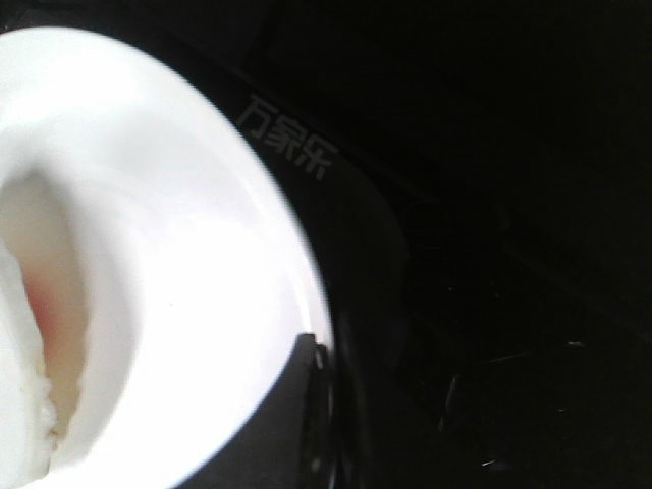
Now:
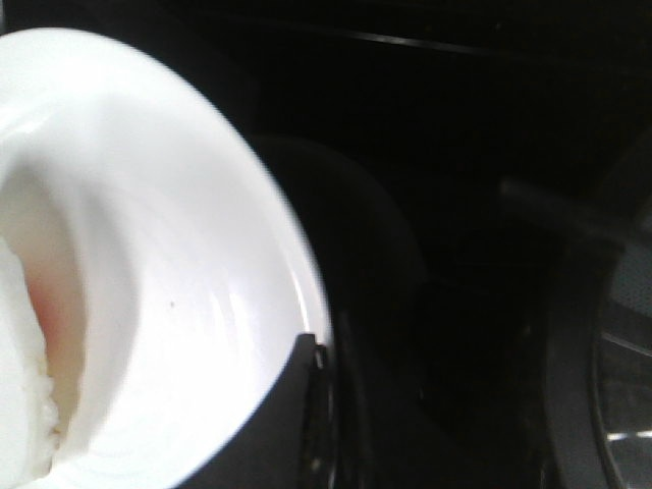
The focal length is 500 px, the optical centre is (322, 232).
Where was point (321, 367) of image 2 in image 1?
on the gripper
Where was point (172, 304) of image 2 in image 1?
moved
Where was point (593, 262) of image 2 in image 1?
out of view
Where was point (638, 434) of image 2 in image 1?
out of view
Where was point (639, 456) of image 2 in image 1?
out of view
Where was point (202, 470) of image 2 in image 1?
on the gripper
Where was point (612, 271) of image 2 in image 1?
out of view
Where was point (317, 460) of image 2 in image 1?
on the gripper
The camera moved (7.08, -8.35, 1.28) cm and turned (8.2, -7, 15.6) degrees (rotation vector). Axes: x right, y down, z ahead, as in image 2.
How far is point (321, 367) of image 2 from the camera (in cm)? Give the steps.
Match in image 1: it moves with the camera, so can't triangulate
Estimated depth ≈ 9.8 cm
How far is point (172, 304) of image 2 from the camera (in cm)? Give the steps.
Match in image 1: it moved, so can't triangulate
Estimated depth ≈ 15.1 cm
